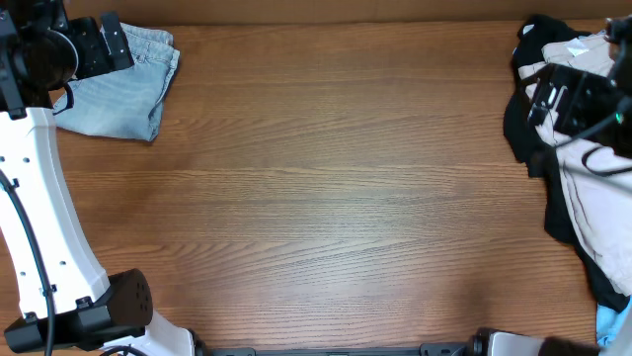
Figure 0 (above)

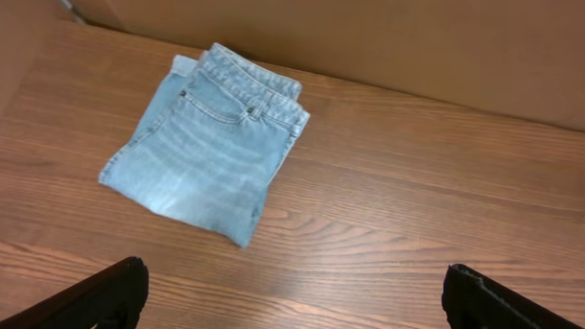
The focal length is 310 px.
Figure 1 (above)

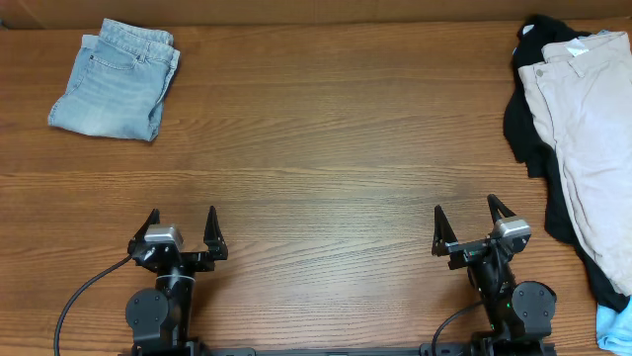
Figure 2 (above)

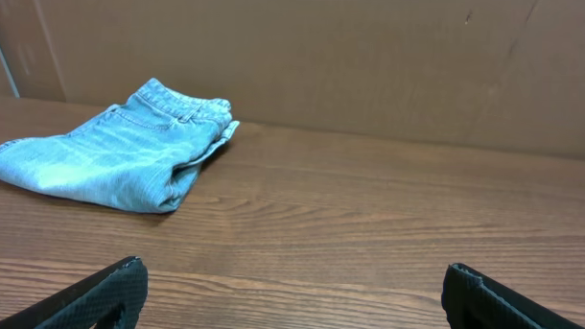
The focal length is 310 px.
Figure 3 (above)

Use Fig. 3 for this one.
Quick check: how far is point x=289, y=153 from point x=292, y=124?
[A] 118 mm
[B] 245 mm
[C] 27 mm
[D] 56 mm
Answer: A
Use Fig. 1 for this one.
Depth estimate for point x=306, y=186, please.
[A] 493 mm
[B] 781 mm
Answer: A
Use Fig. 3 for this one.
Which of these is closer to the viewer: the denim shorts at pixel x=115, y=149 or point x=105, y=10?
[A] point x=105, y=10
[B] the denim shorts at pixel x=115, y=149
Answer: B
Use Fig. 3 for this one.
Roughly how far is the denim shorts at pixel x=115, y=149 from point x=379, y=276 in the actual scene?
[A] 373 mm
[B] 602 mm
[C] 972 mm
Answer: A
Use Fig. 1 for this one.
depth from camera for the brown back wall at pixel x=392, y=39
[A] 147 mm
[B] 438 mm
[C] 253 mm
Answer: B
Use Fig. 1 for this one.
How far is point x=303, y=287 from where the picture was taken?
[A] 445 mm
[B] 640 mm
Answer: A
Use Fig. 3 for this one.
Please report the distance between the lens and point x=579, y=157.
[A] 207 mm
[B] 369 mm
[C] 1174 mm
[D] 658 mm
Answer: D
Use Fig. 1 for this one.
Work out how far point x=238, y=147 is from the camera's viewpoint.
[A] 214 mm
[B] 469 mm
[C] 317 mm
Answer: B
